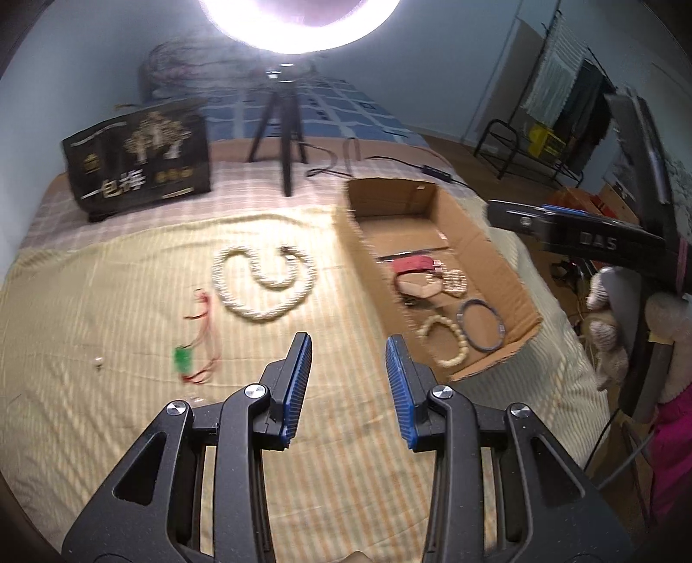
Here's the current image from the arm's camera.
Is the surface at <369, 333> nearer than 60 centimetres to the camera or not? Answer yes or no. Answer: yes
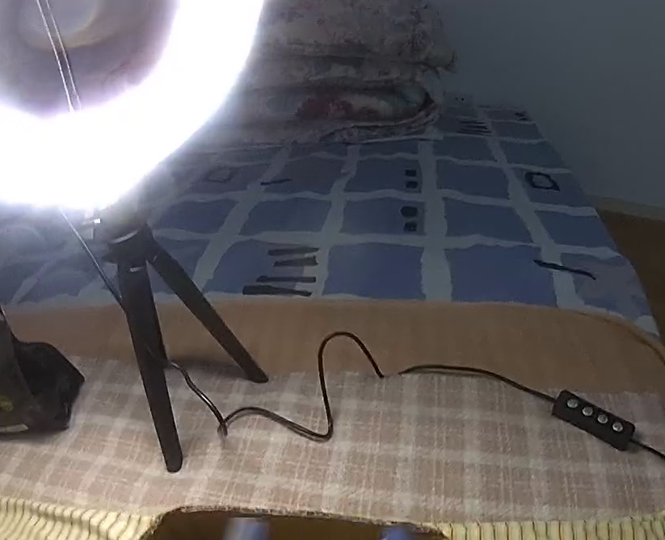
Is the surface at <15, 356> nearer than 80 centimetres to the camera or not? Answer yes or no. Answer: yes
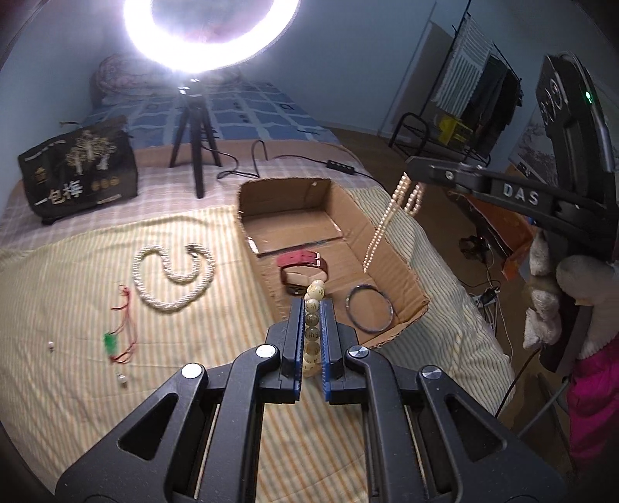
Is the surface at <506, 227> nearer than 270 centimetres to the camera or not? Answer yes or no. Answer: yes
